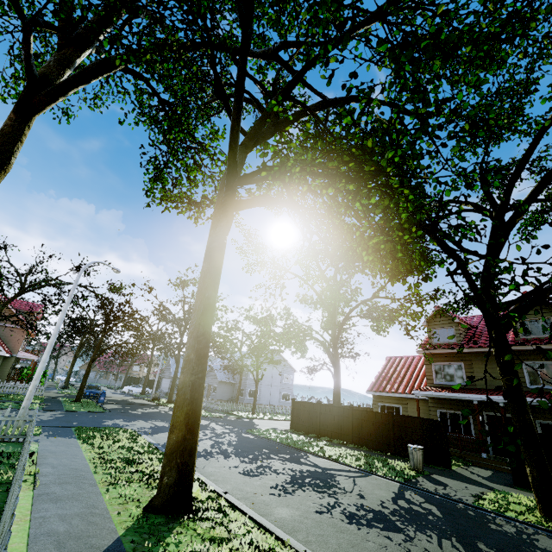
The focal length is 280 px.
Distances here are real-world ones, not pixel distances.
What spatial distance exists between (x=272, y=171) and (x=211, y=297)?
12.8ft

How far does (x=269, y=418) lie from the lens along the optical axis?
96.7 feet

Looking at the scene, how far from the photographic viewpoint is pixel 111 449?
10.4 m

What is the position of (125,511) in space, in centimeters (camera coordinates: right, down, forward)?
(-310, 484, 568)

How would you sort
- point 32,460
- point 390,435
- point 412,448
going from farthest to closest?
point 390,435 > point 412,448 > point 32,460

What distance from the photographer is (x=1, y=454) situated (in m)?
8.25

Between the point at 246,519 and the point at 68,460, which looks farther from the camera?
the point at 68,460

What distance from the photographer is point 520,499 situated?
30.6 feet

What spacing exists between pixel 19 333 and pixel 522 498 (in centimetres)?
4336

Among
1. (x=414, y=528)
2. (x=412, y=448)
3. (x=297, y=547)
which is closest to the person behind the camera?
(x=297, y=547)

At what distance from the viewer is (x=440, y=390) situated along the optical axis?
689 inches

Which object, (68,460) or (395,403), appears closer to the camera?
(68,460)

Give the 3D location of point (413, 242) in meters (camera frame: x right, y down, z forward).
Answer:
(2.61, -0.63, 5.23)

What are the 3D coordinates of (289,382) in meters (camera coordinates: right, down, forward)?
(2.41, 19.19, 49.72)

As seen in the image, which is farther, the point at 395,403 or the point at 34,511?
the point at 395,403

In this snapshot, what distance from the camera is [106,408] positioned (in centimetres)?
2336

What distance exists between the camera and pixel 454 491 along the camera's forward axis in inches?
390

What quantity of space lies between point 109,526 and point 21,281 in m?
31.2

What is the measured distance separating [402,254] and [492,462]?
1401 cm

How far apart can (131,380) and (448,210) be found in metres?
72.3

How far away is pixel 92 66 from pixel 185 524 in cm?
1556

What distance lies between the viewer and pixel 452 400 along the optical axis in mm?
18016

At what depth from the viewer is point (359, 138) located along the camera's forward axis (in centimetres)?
618
